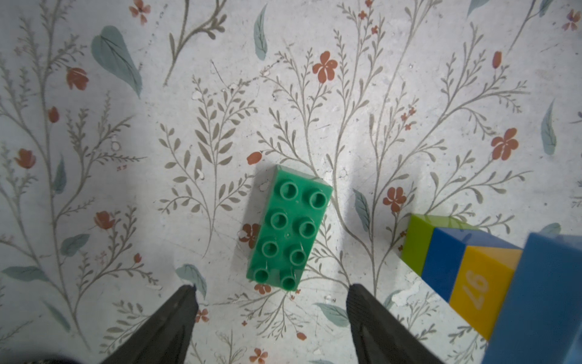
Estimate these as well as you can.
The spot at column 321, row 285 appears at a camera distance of 13.7cm.
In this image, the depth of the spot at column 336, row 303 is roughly 14.0cm.
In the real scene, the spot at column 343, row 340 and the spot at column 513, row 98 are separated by 17.7cm, point to point.
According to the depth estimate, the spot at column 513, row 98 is 11.4cm from the camera.
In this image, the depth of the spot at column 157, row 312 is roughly 7.5cm.
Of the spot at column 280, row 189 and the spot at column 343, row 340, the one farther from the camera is the spot at column 343, row 340.
